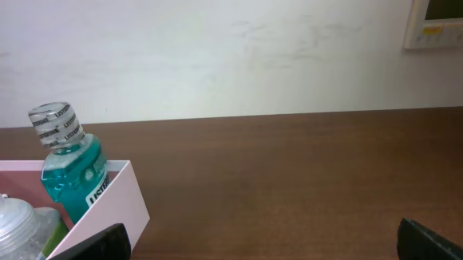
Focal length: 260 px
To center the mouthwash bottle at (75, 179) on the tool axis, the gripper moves 155 millimeters to the left and 51 millimeters down.
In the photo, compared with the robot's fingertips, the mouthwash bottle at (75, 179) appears higher.
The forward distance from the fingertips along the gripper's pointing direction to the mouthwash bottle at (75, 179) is 117 millimeters.
